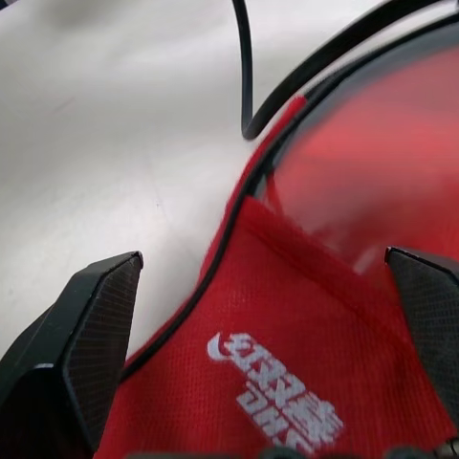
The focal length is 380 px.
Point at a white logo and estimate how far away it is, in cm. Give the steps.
Location: (298, 421)
Edges: (250, 417), (287, 372)
Size in the image = √((287 - 250)² + (417 - 372)²) = 58 px
Real size ≈ 1.4 cm
Depth = focal length · real size / size in the image = 380 · 1.4 / 58 = 9.2 cm
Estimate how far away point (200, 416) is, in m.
0.095
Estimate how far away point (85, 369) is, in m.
0.066
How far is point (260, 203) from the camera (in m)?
0.126
